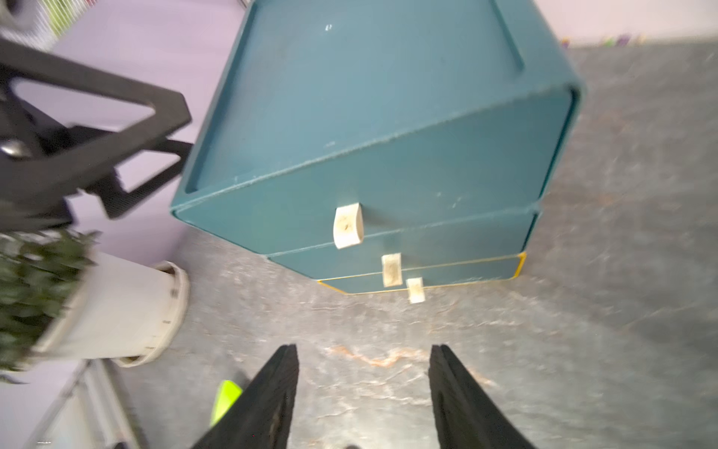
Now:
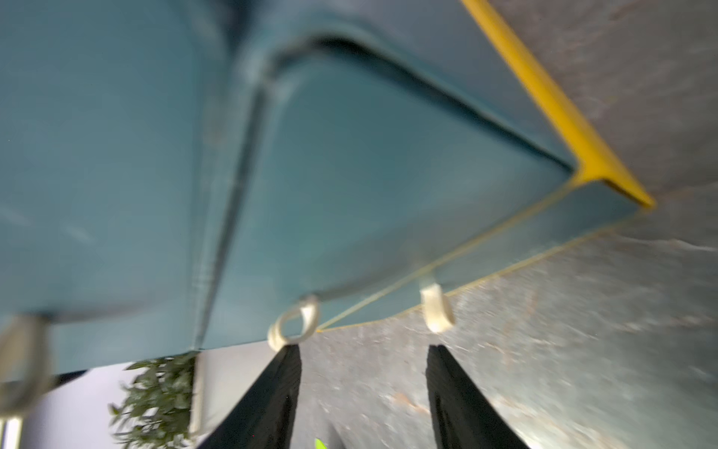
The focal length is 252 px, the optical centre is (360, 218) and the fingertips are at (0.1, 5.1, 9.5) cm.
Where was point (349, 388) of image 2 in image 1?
[281, 341]
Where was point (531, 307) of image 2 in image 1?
[453, 306]
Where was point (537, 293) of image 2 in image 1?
[457, 301]
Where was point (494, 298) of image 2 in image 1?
[433, 298]
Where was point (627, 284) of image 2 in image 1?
[495, 305]
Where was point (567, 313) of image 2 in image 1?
[467, 313]
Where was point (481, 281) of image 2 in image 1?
[430, 288]
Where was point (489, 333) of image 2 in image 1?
[424, 315]
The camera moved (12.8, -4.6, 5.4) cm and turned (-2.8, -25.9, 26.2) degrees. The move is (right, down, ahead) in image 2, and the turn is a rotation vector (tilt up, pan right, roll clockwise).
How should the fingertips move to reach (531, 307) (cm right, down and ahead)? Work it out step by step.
In image 1: (453, 306)
Lens distortion: small
Corrected for the turn = (453, 306) rotated by (2.8, 25.9, -26.2) degrees = (660, 223)
Parallax in x = 660 - 531 = 129 px
Pixels from centre = 660 - 360 = 300 px
Depth = (focal length * move right - pixels from centre * move ahead) / parallax = (252 * 12.8 - 300 * 5.4) / 129 = (3225.6 - 1620) / 129 = 1605.6 / 129 = 12.4 cm
Right of the camera ~ 8.4 cm
Down from the camera ~ 4.1 cm
Offset = (right, down, depth) - fingertips = (8.4, 4.1, 12.4) - (0.1, 5.1, 9.5) = (8.3, -1.0, 2.9) cm
Between the fingers? no
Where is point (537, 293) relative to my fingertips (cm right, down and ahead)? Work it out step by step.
In image 1: (457, 301)
Lens distortion: small
Corrected for the turn = (457, 301) rotated by (2.8, 25.9, -26.2) degrees = (664, 215)
Parallax in x = 664 - 537 = 127 px
Pixels from centre = 664 - 360 = 304 px
Depth = (focal length * move right - pixels from centre * move ahead) / parallax = (252 * 12.8 - 304 * 5.4) / 127 = (3225.6 - 1641.6) / 127 = 1584 / 127 = 12.5 cm
Right of the camera ~ 8.8 cm
Down from the camera ~ 3.5 cm
Offset = (right, down, depth) - fingertips = (8.8, 3.5, 12.5) - (0.1, 5.1, 9.5) = (8.7, -1.6, 3.0) cm
Between the fingers? no
